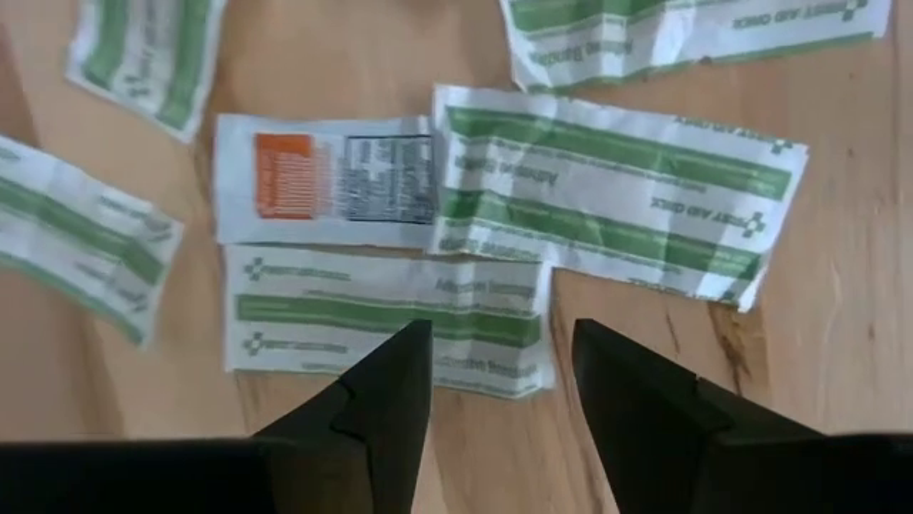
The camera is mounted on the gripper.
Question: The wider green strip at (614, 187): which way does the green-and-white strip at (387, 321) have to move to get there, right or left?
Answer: right

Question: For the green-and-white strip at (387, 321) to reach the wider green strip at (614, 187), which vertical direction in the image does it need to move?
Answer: up

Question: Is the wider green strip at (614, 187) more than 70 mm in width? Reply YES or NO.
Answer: NO

